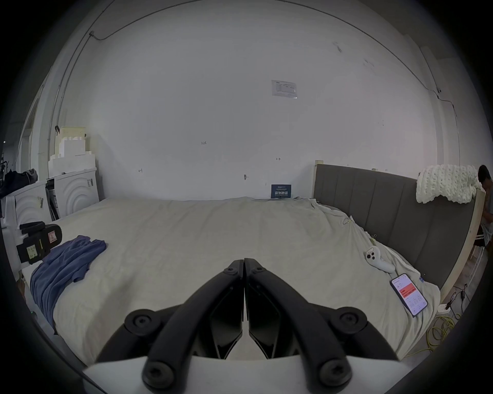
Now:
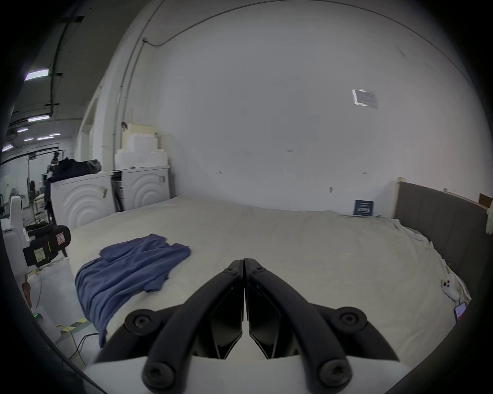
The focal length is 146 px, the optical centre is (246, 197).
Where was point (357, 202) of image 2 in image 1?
[273, 186]
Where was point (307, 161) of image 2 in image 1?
[220, 152]
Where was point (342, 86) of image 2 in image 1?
[261, 79]
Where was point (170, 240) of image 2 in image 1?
[92, 238]
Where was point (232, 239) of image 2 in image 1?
[142, 231]
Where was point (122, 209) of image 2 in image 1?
[57, 217]
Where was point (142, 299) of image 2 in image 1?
[72, 288]
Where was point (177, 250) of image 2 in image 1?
[95, 245]
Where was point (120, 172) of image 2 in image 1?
[53, 180]
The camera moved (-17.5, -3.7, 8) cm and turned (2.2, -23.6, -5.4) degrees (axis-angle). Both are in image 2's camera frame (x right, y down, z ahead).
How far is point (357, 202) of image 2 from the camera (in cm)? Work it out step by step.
Same point in image 1: (273, 186)
Lens distortion: too large to triangulate
Estimated depth ≈ 94.1 cm
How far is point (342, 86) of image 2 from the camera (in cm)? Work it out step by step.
Same point in image 1: (261, 79)
Lens distortion: too large to triangulate
Estimated depth ≈ 78.0 cm
